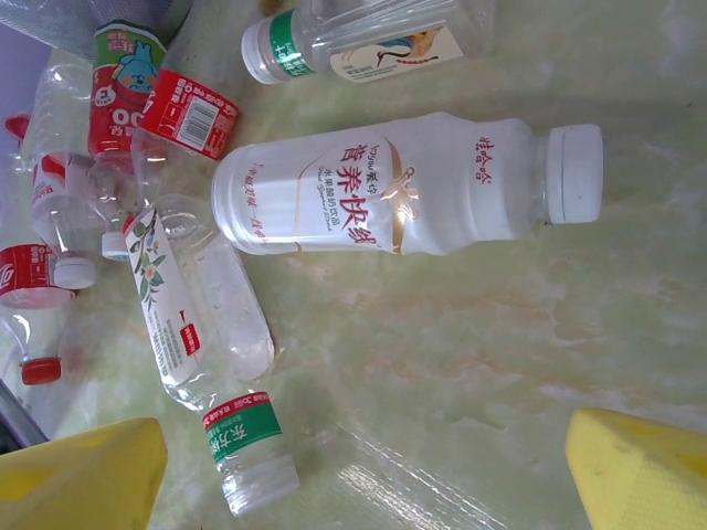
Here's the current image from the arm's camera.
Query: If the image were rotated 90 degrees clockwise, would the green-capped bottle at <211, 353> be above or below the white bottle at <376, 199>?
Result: Above.
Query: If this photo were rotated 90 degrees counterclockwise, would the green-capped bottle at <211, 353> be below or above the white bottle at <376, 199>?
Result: Below.
